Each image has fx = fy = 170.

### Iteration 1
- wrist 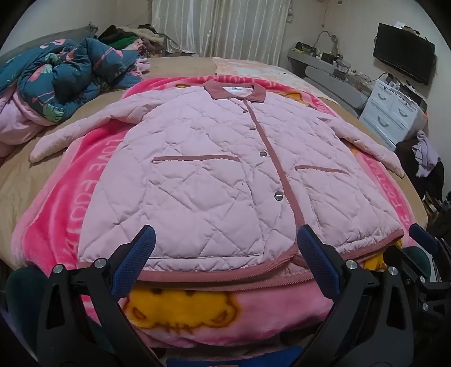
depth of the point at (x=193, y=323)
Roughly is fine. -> 15 cm

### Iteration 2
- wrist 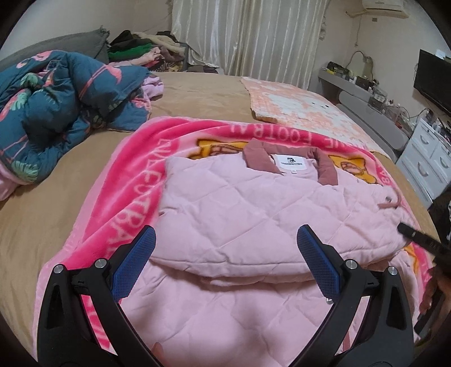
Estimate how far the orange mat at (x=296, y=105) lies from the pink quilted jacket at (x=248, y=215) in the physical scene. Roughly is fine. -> 89 cm
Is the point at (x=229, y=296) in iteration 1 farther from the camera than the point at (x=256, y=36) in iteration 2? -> no
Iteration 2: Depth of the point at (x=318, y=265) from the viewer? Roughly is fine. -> 8 cm
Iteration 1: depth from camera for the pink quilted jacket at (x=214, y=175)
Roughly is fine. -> 25 cm
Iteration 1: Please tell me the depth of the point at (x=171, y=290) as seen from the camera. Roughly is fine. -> 17 cm
